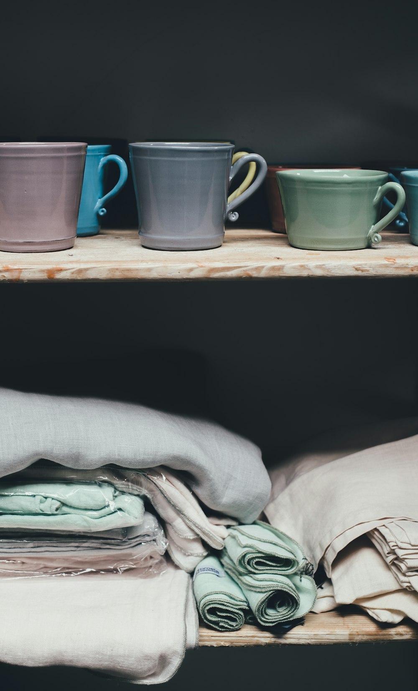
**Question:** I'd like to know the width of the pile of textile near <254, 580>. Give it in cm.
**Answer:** The pile of textile near <254, 580>: about 11.0 cm.

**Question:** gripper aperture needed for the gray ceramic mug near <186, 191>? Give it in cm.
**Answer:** I'd estimate 12.0 cm.

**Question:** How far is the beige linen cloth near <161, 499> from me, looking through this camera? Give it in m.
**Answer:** Its depth is about 0.938 m.

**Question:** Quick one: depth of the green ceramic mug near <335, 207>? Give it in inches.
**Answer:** About 34.3 in.

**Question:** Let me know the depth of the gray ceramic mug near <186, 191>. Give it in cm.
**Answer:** Looks like 85.7 cm.

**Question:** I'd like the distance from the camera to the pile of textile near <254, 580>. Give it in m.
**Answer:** 0.901 m.

